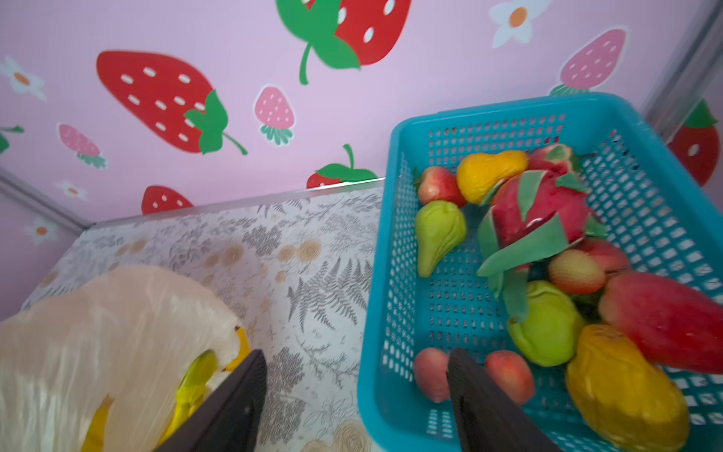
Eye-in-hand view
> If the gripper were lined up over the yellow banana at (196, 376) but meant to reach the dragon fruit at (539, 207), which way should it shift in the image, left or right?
Right.
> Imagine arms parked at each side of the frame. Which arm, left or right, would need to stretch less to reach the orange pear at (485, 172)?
Right.
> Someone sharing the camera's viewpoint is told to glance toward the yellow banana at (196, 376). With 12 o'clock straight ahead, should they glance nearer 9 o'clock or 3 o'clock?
9 o'clock.
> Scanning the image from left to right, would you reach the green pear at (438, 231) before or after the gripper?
After.
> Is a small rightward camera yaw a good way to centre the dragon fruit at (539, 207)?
Yes.
